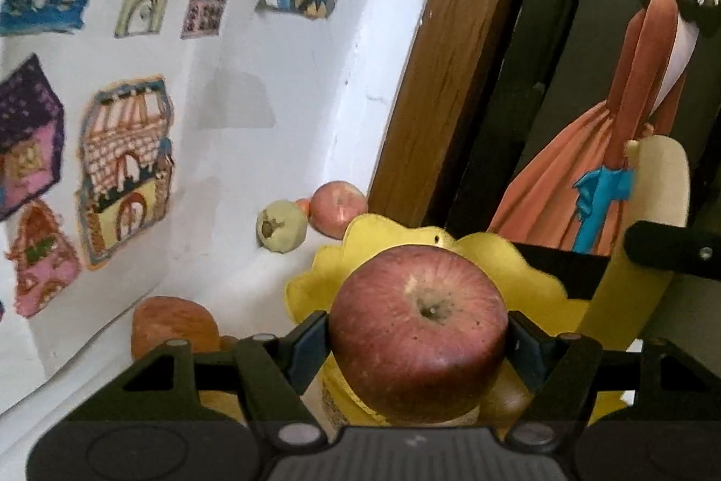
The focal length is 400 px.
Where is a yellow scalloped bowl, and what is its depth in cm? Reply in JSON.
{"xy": [531, 291], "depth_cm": 30.4}
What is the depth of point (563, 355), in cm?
9.7
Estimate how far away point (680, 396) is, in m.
0.061
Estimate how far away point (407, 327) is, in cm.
12.3
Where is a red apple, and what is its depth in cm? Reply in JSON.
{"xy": [417, 320], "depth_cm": 12.6}
